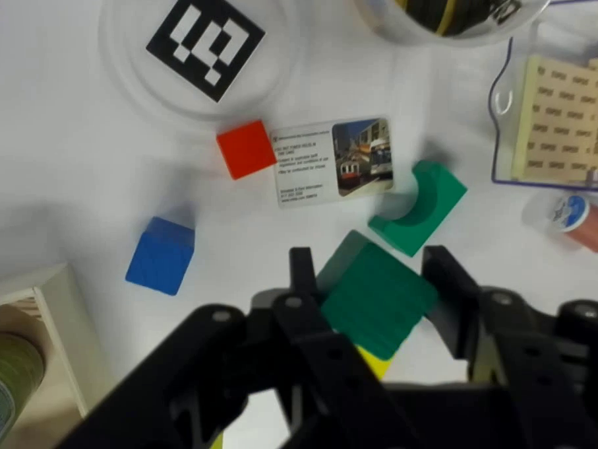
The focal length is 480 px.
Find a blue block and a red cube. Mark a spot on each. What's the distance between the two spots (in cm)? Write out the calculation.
Blue block: pixel (161, 256), depth ≈ 26.4 cm
Red cube: pixel (245, 149), depth ≈ 29.8 cm
Difference across the image ≈ 7.6 cm
Depth difference = 29.8 - 26.4 = 3.4 cm
Total distance = √(difference across the image² + depth difference²) = √(7.6² + 3.4²) = 8.3 cm
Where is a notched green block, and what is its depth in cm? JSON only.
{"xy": [420, 208], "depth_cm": 34.4}
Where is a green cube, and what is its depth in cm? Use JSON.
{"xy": [378, 298], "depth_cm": 15.0}
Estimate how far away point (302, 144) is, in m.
0.332
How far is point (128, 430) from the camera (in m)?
0.083
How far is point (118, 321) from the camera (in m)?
0.332
